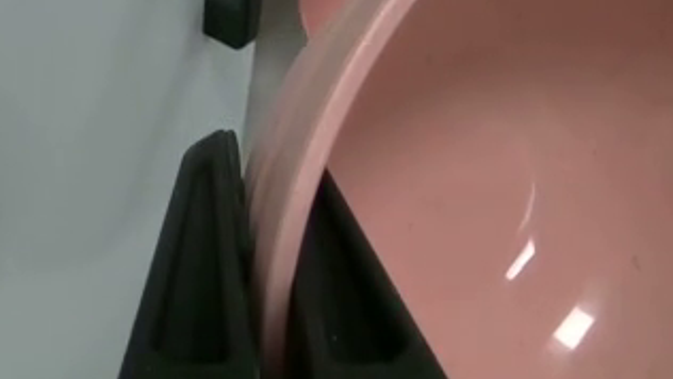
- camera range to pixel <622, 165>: 170 mm
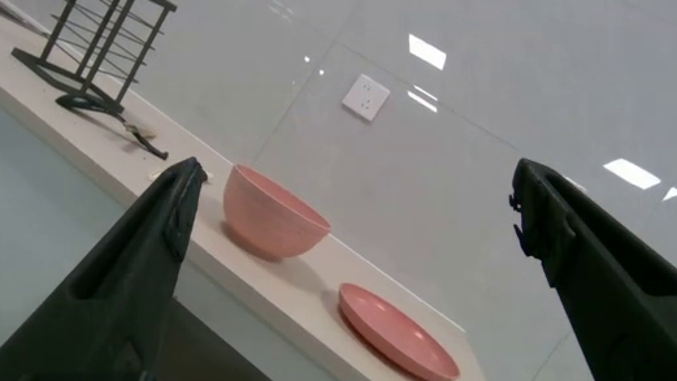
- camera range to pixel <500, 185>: 926 mm
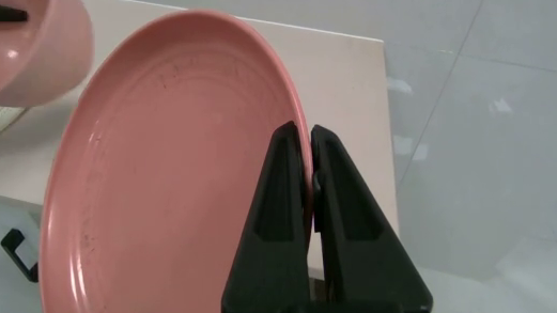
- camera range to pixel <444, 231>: 1163 mm
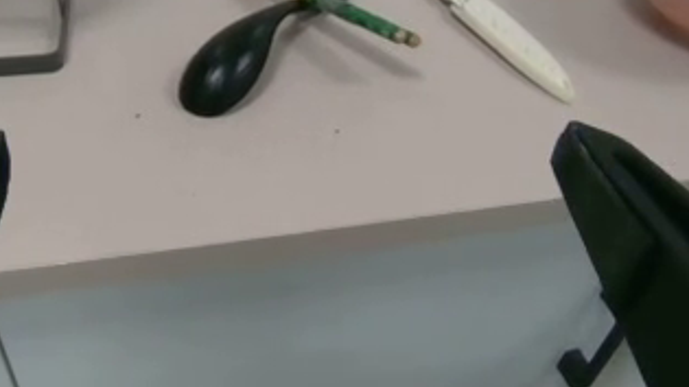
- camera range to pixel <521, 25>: 460 mm
